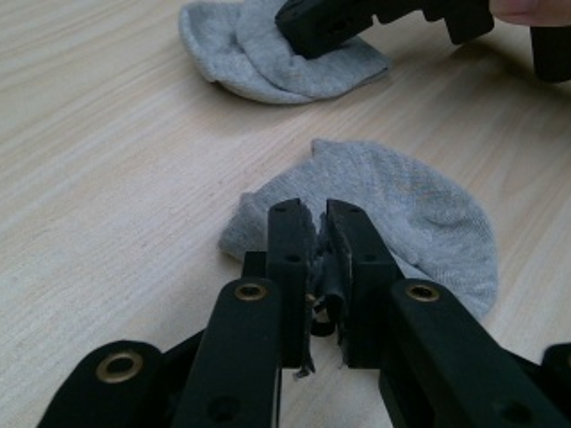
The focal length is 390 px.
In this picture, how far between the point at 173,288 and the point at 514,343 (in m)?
0.122

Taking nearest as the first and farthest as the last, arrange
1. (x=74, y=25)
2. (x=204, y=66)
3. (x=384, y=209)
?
(x=384, y=209) → (x=204, y=66) → (x=74, y=25)

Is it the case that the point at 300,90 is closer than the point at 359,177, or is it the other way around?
the point at 359,177

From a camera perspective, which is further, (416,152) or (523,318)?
(416,152)

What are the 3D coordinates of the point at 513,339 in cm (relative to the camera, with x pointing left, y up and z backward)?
(-8.2, -4.5, -13.9)

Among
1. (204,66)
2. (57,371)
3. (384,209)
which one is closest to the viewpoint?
(57,371)

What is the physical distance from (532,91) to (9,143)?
0.850 ft

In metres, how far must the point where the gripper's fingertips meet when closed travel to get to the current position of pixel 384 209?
0.036

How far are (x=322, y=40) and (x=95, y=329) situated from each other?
5.89 inches

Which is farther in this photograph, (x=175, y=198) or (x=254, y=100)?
(x=254, y=100)

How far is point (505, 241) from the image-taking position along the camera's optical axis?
16.1 cm

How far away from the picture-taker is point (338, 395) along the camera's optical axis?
0.398 feet

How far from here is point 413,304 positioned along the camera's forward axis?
0.215 ft

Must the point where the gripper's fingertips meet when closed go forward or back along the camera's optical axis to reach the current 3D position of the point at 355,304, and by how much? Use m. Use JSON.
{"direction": "back", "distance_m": 0.039}

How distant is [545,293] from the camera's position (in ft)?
0.497

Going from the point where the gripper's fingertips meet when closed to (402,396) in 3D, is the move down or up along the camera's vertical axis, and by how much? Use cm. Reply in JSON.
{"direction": "down", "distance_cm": 2.4}

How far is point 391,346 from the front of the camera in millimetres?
71

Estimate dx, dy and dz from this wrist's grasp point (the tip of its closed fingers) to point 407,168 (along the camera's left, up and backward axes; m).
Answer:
(-0.036, 0.024, -0.026)

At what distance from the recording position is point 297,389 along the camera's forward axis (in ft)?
0.394

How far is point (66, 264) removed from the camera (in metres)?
0.129

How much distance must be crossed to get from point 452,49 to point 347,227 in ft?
0.626

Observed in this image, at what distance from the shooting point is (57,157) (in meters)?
0.150

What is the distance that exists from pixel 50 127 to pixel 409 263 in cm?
14.9

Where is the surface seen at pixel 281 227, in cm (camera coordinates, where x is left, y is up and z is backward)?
(0.1, -0.3, -8.7)

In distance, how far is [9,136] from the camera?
15.2 cm

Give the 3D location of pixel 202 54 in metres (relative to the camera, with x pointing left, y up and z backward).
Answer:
(0.036, 0.070, -0.168)

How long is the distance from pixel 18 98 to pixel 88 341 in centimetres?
11.1
